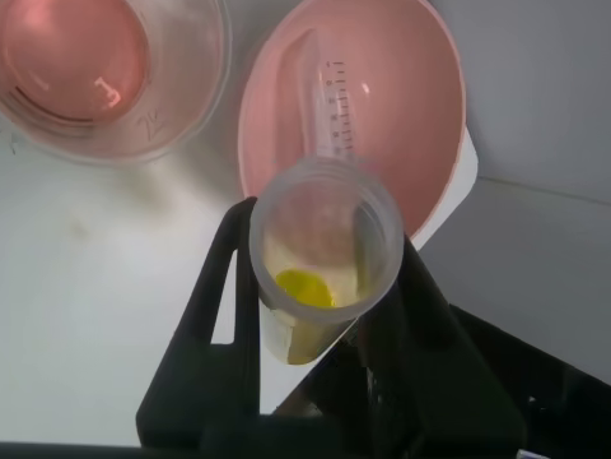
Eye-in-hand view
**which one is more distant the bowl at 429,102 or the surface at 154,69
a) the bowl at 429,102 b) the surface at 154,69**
a) the bowl at 429,102

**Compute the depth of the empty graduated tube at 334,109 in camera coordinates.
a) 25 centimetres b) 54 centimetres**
a) 25 centimetres

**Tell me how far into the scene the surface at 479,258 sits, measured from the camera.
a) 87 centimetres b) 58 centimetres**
b) 58 centimetres

